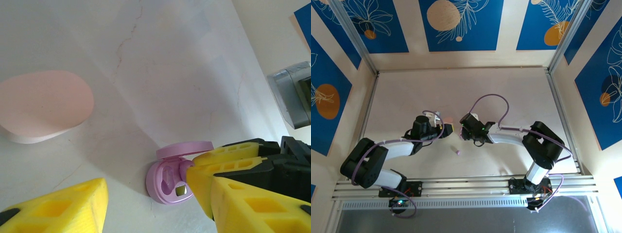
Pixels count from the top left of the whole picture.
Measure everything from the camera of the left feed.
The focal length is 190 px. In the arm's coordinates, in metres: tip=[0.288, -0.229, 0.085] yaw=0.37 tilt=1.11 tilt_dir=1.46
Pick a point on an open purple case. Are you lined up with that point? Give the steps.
Open purple case: at (171, 181)
Spot straight below the gripper: (94, 196)
Error right in the image ≈ 0.064 m
Error up in the image ≈ 0.015 m
Image right, in the arm's axes = (cos(yaw), sin(yaw)) = (cos(0.37), sin(0.37)) = (0.932, 0.362)
Image up, in the arm's axes = (-sin(yaw), cos(yaw)) = (-0.362, 0.932)
Move = error right * image right + error up * image up = 0.064 * (0.932, 0.362) + 0.015 * (-0.362, 0.932) = (0.054, 0.037) m
Goal = tip + move = (0.288, -0.229) + (0.054, 0.037) = (0.342, -0.192) m
Length of the move = sqrt(0.054^2 + 0.037^2) = 0.065 m
Lined up (within 0.02 m)? 0.065 >= 0.02, so no
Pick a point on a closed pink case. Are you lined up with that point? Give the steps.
Closed pink case: at (44, 103)
Spot straight below the gripper: (94, 196)
Error right in the image ≈ -0.052 m
Error up in the image ≈ 0.047 m
Image right, in the arm's axes = (cos(yaw), sin(yaw)) = (cos(0.37), sin(0.37)) = (0.932, 0.362)
Image up, in the arm's axes = (-sin(yaw), cos(yaw)) = (-0.362, 0.932)
Move = error right * image right + error up * image up = -0.052 * (0.932, 0.362) + 0.047 * (-0.362, 0.932) = (-0.065, 0.025) m
Goal = tip + move = (0.288, -0.229) + (-0.065, 0.025) = (0.223, -0.204) m
Length of the move = sqrt((-0.065)^2 + 0.025^2) = 0.070 m
Lined up (within 0.02 m)? 0.070 >= 0.02, so no
